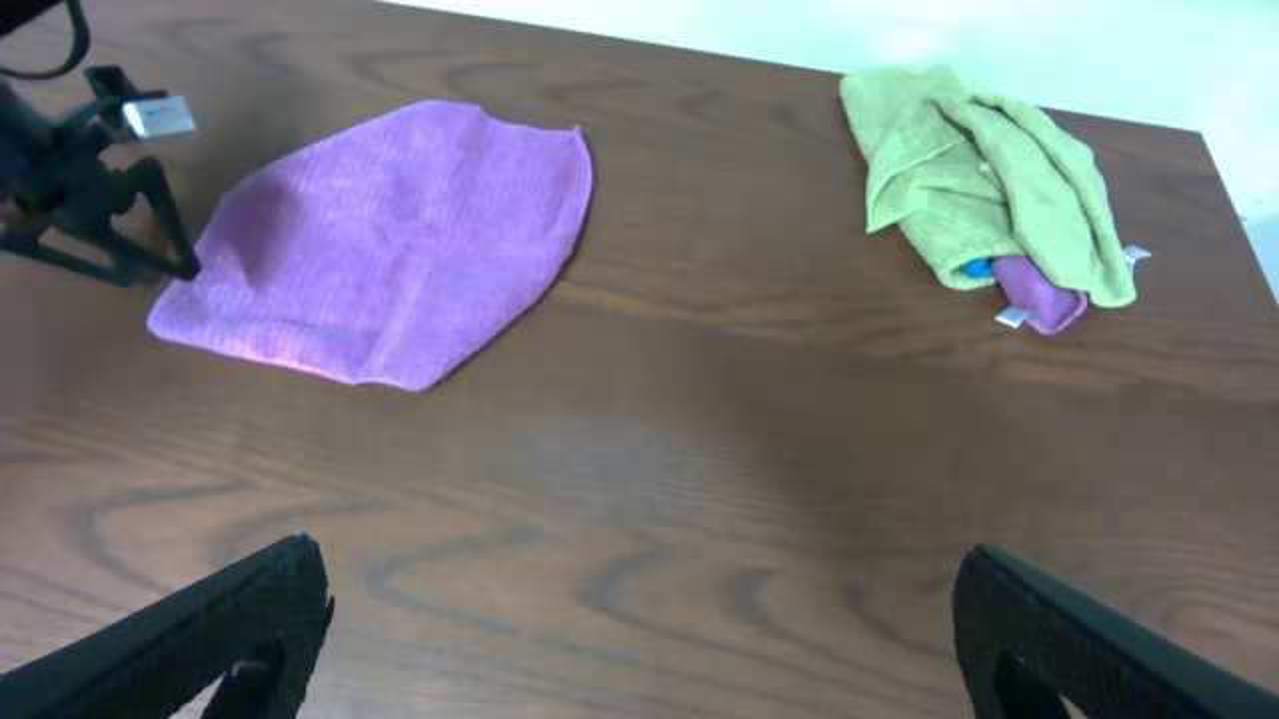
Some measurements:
Relative to the purple cloth at (384, 246), the small white tag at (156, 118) is on the left in the image.
The yellow-green cloth at (988, 186) is placed, relative to the small white tag, to the right in this shot.
the on-screen vertical direction for getting the small white tag to the purple cloth at (384, 246) is down
